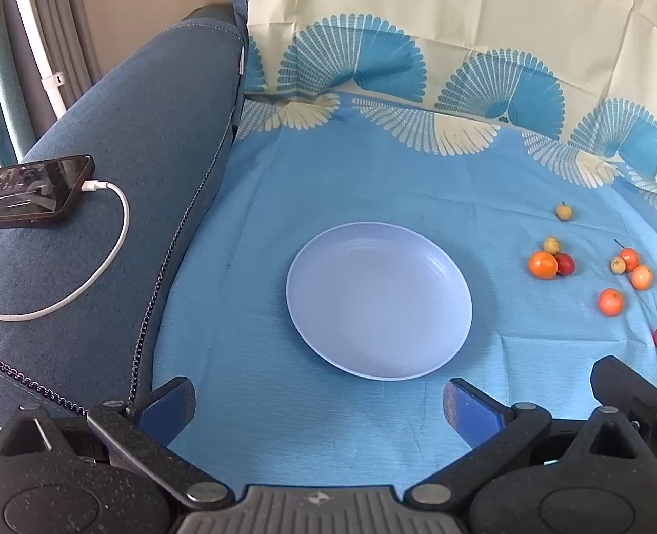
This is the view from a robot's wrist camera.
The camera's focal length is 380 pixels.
From this vantage point, how far off is the phone at pixel column 22, row 191? In cm, please. Answer in JSON. Answer: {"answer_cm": 25.0}
Which one's further back, the pale lilac plate at pixel column 456, row 300 or point column 327, row 163? Answer in JSON. Answer: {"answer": "point column 327, row 163"}
How far is the blue sofa armrest at pixel column 92, row 193 from where the picture was taken? In cm, please. Answer in JSON. Answer: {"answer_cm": 27.3}
Going by depth from the camera, is point column 162, row 256 the nearer one relative to point column 255, row 42? Answer in JSON. Answer: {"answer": true}
